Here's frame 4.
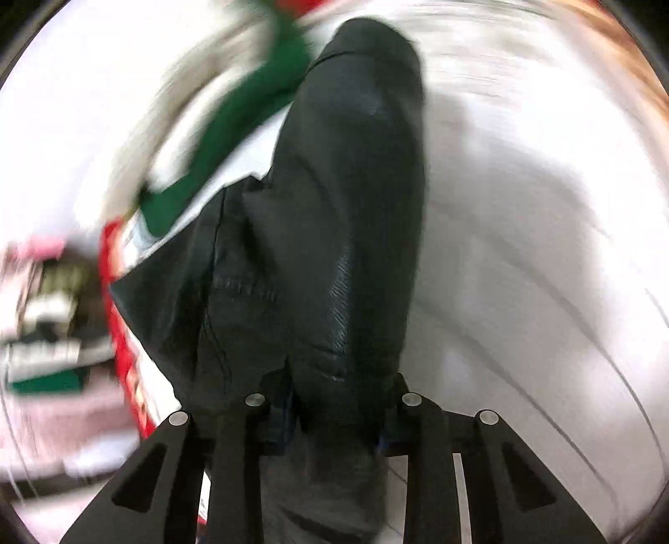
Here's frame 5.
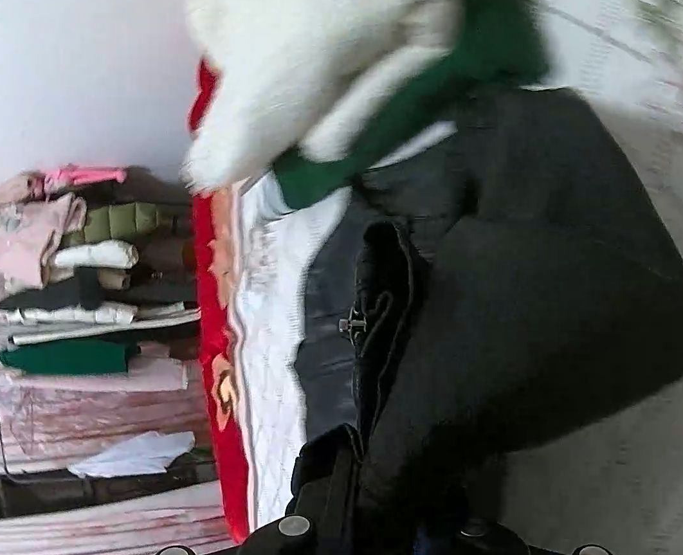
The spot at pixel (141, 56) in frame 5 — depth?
85.5 cm

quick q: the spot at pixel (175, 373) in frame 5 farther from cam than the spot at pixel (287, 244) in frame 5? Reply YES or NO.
YES

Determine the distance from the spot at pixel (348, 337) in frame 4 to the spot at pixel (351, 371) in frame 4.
1.2 cm

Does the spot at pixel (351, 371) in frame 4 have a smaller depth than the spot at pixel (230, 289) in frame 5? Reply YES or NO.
YES

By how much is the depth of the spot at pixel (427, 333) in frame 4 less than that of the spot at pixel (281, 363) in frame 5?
37.1 cm

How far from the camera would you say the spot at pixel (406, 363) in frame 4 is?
13.8 cm

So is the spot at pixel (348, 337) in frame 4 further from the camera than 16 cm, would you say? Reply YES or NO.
NO

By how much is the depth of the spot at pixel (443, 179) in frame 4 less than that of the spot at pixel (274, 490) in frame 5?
39.8 cm

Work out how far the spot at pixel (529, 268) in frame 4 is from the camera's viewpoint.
10.1 cm

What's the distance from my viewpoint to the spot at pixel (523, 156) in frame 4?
9.8 cm

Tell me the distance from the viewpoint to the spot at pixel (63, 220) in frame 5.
144.0 cm

